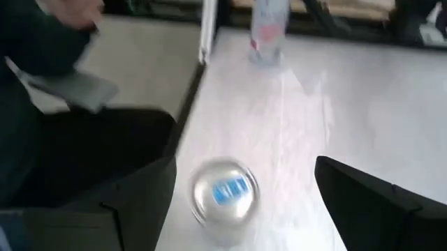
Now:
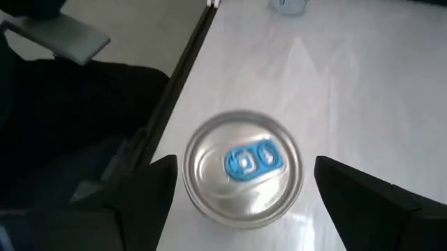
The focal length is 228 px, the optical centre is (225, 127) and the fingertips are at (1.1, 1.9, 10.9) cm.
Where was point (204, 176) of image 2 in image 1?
[202, 199]
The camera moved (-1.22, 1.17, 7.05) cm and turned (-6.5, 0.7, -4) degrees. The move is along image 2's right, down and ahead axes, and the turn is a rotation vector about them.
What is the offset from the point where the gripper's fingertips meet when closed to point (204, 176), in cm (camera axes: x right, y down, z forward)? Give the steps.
Match in image 1: (202, 199)
Lens distortion: small
With the camera's turn undone = (202, 199) rotated by (6.5, -0.7, 4) degrees = (196, 170)
Disparity in x = 196 − 204 = -8 px, too small to triangulate
Depth ≈ 9.3 cm
Right of the camera = (x − centre x) × depth / focal length = (204 − 225) × 9.3 / 228 = -0.9 cm
Down from the camera = (y − centre y) × depth / focal length = (176 − 127) × 9.3 / 228 = 2.0 cm
Offset = (right, down, depth) − fingertips = (-0.9, 2.0, 9.3) − (1.1, 1.9, 10.9) = (-2.0, 0.1, -1.6) cm
Between the fingers? yes
